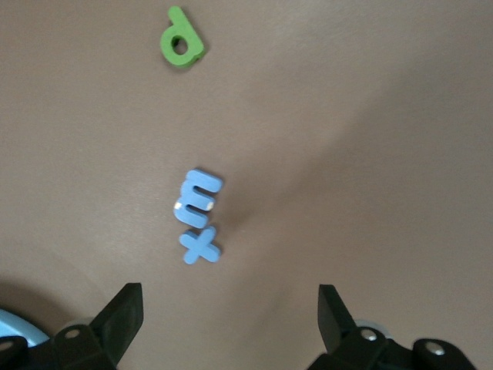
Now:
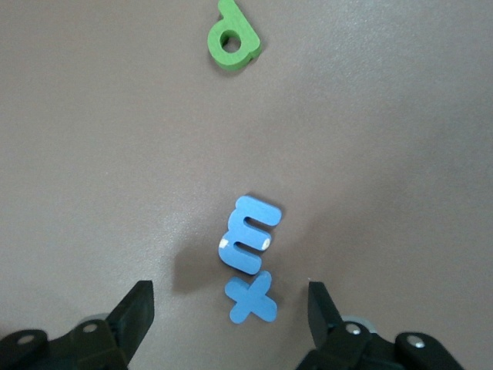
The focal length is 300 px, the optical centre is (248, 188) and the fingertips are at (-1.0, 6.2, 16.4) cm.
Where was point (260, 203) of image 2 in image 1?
[205, 175]
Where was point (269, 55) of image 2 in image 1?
[212, 57]
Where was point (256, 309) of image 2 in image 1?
[204, 254]
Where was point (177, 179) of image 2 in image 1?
[140, 156]
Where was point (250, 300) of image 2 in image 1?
[199, 247]
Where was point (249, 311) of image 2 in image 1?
[199, 255]
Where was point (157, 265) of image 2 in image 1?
[127, 223]
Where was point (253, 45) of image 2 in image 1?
[198, 50]
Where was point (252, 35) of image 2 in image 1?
[197, 41]
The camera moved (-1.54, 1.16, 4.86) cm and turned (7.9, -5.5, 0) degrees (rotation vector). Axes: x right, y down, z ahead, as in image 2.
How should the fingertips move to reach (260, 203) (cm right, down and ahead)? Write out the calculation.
Same point in image 1: (205, 175)
Lens distortion: small
Corrected for the turn = (205, 175) rotated by (-7.9, 5.5, 0) degrees = (234, 216)
Disparity in x = 234 - 260 = -26 px
Pixels from centre = 234 - 248 = -14 px
Depth = (focal length * move right - pixels from centre * move ahead) / disparity = (300 * (-1.54) - (-14) * 4.86) / (-26) = (-462 - (-68.04)) / (-26) = -393.96 / (-26) = 15.2 cm
Right of the camera = (x - centre x) * depth / focal length = (260 - 248) * 15.2 / 300 = 0.6 cm
Down from the camera = (y - centre y) * depth / focal length = (203 - 188) * 15.2 / 300 = 0.8 cm
Offset = (right, down, depth) - fingertips = (0.6, 0.8, 15.2) - (-1.0, 6.2, 16.4) = (1.6, -5.4, -1.2) cm
Is that point where the fingertips would close? no
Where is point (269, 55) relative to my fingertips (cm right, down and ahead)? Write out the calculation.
Same point in image 1: (212, 57)
Lens distortion: small
Corrected for the turn = (212, 57) rotated by (-7.9, 5.5, 0) degrees = (242, 104)
Disparity in y = 104 - 55 = 49 px
Pixels from centre = 104 - 188 = -84 px
Depth = (focal length * move down - pixels from centre * move ahead) / disparity = (300 * 1.16 - (-84) * 4.86) / 49 = (348 - (-408.24)) / 49 = 756.24 / 49 = 15.4 cm
Right of the camera = (x - centre x) * depth / focal length = (269 - 248) * 15.4 / 300 = 1.1 cm
Down from the camera = (y - centre y) * depth / focal length = (55 - 188) * 15.4 / 300 = -6.8 cm
Offset = (right, down, depth) - fingertips = (1.1, -6.8, 15.4) - (-1.0, 6.2, 16.4) = (2.1, -13.0, -1.0) cm
Is that point where the fingertips would close? no
